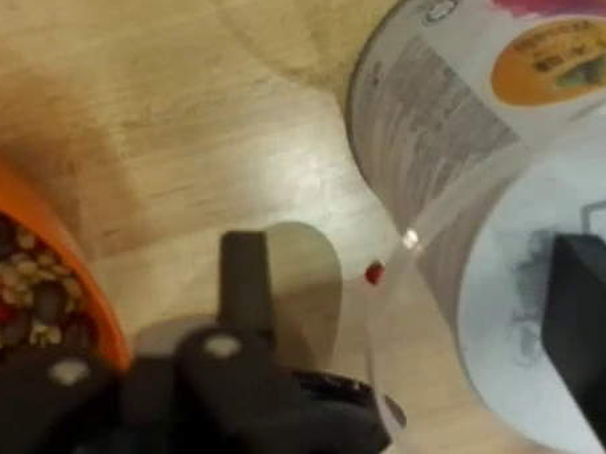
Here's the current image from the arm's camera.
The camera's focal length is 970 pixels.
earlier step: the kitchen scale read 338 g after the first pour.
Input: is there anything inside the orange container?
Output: yes, it has a mix of small light and dark pieces in it.
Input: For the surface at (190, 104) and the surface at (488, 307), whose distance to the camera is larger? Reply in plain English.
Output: The surface at (190, 104), I'd say.
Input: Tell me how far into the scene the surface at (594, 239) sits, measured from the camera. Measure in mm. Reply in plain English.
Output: Roughly 164 millimeters.
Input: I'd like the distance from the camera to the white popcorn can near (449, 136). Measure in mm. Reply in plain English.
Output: Approximately 181 millimeters.
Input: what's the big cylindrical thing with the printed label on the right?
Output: it's a can with a mostly white and grey label.
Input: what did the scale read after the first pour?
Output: it read 338 g.
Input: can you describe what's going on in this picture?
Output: a dark gripper is reaching in over a light wooden surface. there's an orange container of mixed grains or beans on the left and a pale can with a printed label on the right. a small red bit is sitting on the wood between them.
